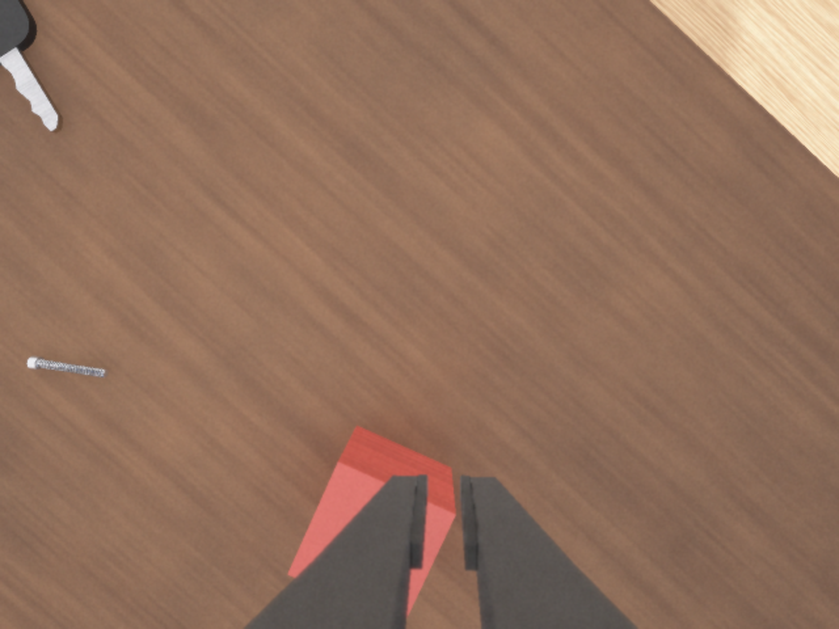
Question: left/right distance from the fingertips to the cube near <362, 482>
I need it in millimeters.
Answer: Approximately 23 millimeters left.

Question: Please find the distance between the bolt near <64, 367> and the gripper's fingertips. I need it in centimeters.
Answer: The bolt near <64, 367> is 14.4 centimeters away.

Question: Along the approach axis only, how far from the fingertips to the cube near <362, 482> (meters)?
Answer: Something like 0.018 meters.

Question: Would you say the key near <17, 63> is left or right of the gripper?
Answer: Left, no doubt.

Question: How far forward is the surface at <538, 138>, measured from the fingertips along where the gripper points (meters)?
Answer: I'd say 0.059 meters.

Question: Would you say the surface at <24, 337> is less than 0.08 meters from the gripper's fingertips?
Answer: no

